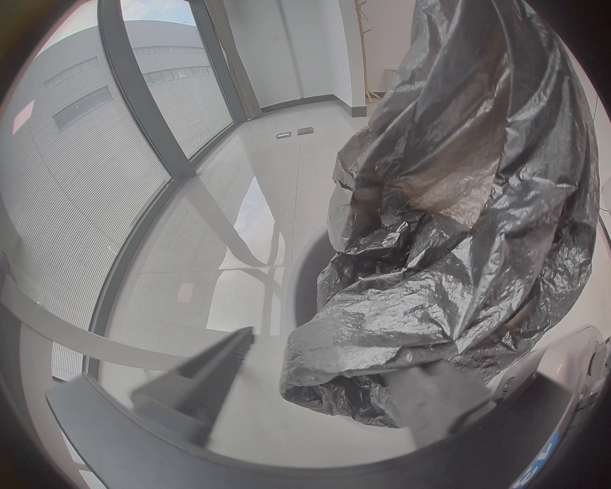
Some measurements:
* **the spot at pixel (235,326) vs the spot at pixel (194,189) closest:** spot at pixel (235,326)
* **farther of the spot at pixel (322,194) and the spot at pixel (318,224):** spot at pixel (322,194)
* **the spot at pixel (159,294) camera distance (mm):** 458
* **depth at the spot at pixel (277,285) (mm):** 415
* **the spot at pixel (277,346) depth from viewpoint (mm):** 326
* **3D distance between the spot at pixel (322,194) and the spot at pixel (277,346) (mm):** 503
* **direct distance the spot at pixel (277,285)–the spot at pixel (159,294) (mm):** 468
